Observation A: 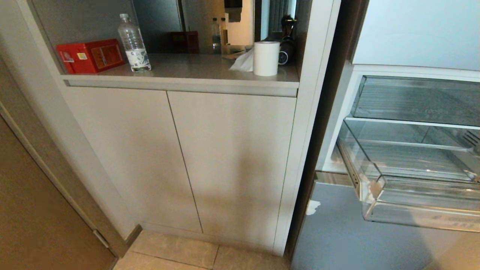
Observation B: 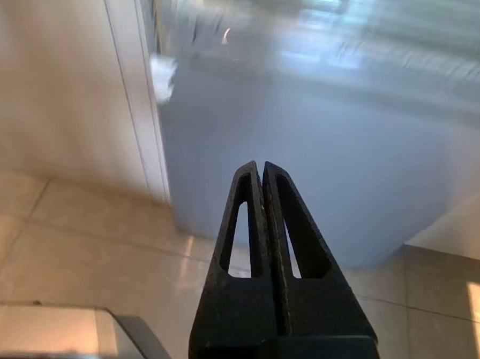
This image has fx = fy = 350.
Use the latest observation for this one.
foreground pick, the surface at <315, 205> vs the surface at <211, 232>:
The surface at <315, 205>.
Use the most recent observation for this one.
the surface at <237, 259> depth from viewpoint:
1.027 meters.
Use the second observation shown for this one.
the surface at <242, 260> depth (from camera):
1.029 meters.
